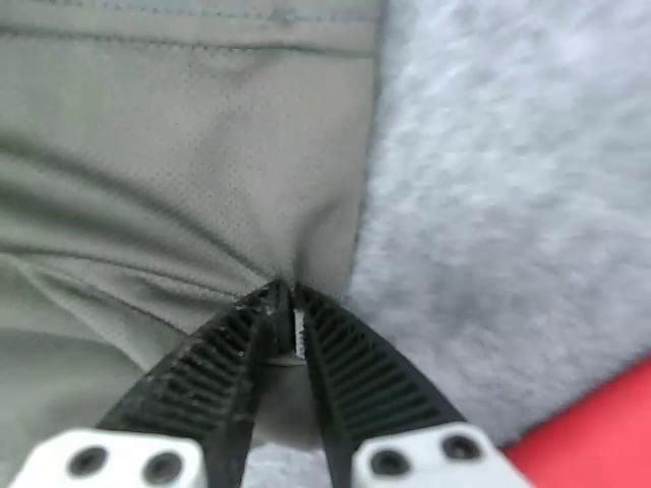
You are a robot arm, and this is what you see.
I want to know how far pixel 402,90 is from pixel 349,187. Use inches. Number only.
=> 1.0
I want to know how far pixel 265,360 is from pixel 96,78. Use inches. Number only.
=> 3.1
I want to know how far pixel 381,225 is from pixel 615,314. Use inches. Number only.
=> 2.8
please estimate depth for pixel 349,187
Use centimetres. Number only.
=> 11.2
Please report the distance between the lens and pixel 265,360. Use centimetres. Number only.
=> 12.0
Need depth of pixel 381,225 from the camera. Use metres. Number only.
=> 0.119
